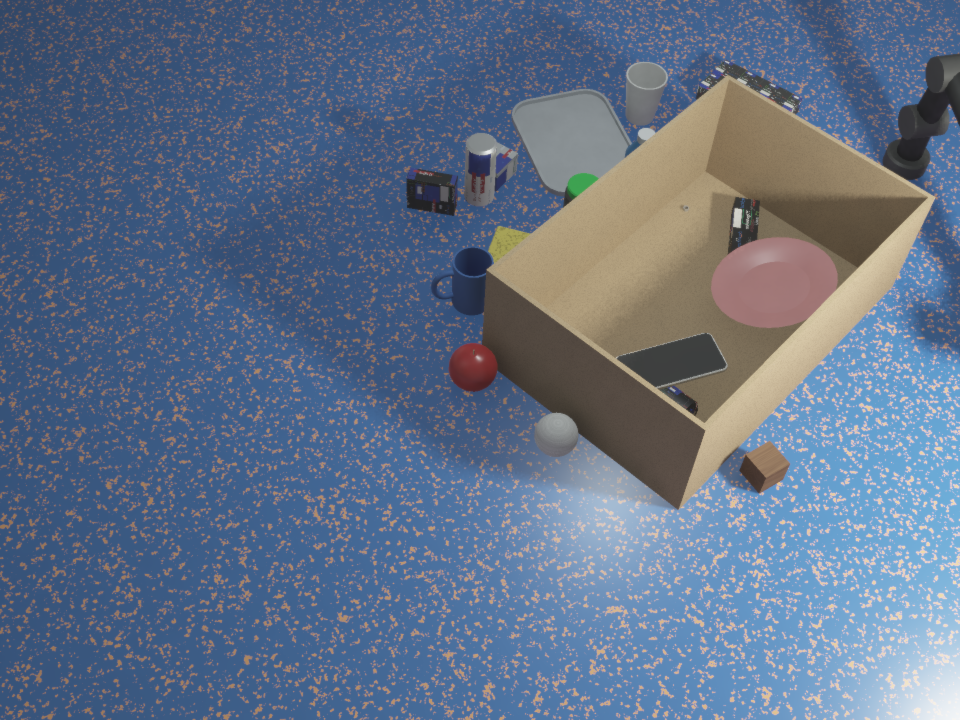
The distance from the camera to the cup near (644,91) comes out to 2.22 m.
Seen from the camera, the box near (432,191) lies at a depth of 2.11 m.
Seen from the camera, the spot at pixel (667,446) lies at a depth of 1.73 m.
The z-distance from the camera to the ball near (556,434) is 1.81 m.
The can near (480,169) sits 2.08 m from the camera.
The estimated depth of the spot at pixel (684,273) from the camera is 2.08 m.
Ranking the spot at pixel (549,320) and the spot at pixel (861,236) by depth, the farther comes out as the spot at pixel (861,236).
